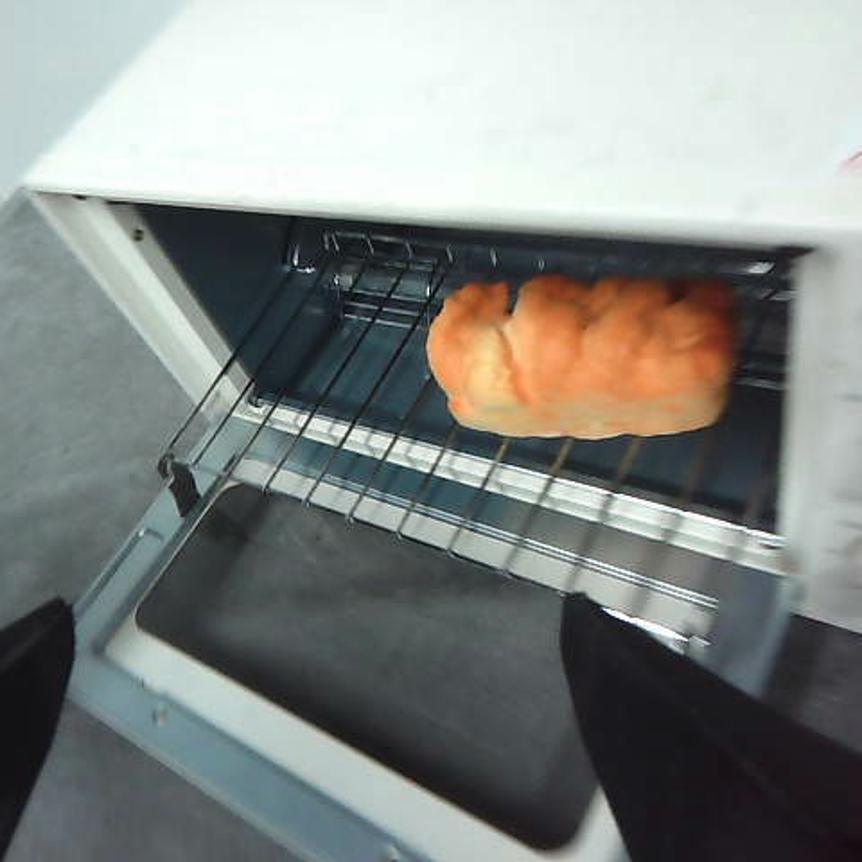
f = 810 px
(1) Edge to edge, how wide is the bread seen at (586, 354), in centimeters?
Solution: Around 5.7 cm across.
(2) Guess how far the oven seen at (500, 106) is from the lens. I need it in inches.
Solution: About 8.9 in.
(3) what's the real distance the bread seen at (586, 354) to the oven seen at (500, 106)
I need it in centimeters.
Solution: I'd say 8.9 cm.
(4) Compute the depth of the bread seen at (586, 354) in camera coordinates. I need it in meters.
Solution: Roughly 0.272 m.
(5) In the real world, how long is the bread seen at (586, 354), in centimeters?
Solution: close to 10.7 cm
